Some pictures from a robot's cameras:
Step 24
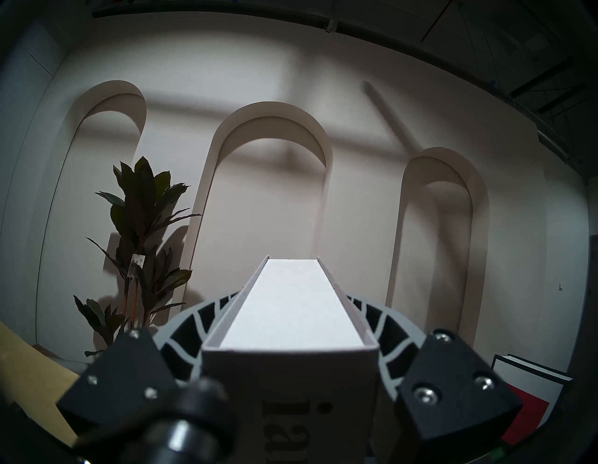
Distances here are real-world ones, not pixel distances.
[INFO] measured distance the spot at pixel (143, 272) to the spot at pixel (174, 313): 36 centimeters
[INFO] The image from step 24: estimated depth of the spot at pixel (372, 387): 6 centimeters
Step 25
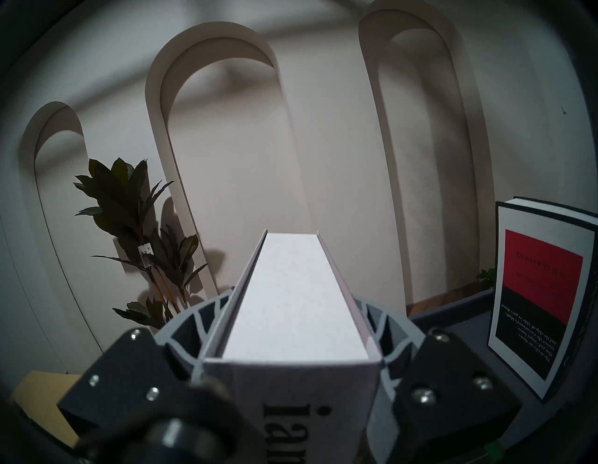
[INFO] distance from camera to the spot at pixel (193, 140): 142 centimeters
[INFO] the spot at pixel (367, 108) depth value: 125 centimeters
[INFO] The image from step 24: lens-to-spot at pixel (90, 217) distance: 146 centimeters
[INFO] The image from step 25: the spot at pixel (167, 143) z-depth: 137 centimeters
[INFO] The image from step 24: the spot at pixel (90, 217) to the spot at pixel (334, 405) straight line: 206 centimeters
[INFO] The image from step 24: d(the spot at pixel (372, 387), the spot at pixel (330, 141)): 158 centimeters
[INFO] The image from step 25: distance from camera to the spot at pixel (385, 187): 135 centimeters
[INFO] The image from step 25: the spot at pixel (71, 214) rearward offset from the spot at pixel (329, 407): 139 centimeters
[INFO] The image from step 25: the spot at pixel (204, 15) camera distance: 108 centimeters
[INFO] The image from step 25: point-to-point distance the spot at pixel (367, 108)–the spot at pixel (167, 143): 125 centimeters
